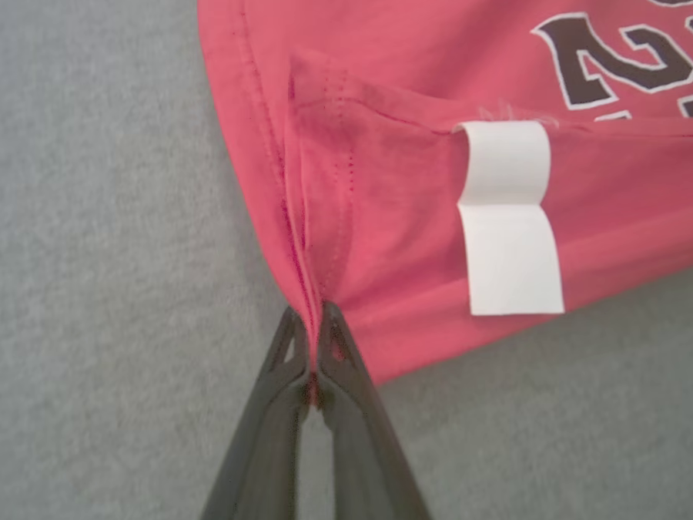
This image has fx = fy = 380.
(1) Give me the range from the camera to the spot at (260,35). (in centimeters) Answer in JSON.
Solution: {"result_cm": 15}
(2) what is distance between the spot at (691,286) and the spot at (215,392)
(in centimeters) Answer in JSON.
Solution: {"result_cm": 18}
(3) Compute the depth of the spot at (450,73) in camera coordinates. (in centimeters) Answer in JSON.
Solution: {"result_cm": 16}
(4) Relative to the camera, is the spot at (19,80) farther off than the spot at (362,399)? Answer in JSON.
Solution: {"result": true}
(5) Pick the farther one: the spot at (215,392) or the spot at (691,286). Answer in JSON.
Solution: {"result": "spot at (691,286)"}
